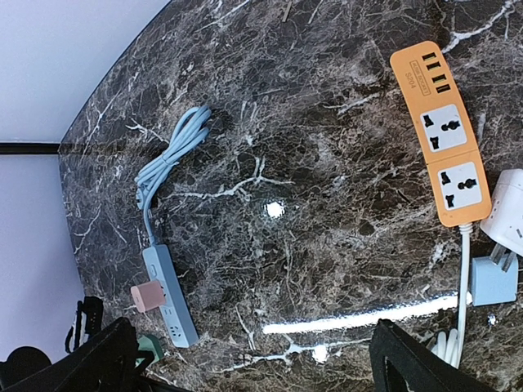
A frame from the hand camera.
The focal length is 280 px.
how far ahead of the gripper tips is the orange power strip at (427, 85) along its axis 15.2 centimeters
State the up/down offset of the orange power strip from the gripper's pointing line in the gripper's own frame. up 8.9 centimeters
Should the hand be moved left or right to match up with the orange power strip? right
